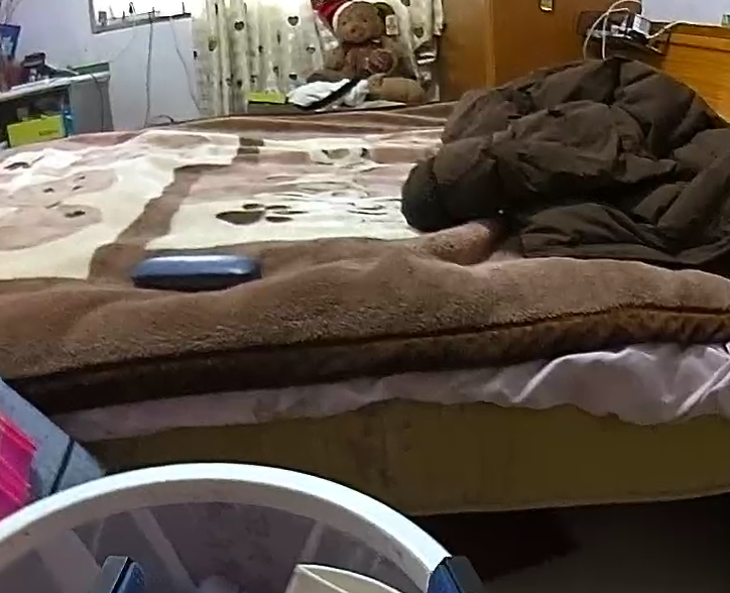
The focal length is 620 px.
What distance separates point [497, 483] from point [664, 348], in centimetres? Around 22.1 cm, point to point.
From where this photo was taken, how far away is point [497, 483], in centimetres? Point [497, 483] sits about 60.3 cm away.
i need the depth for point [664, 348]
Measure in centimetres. 57.7 cm or so.
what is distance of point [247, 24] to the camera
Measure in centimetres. About 238.9 cm.
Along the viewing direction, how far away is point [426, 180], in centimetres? Looks like 80.3 cm.
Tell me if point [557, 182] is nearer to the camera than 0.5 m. Nope
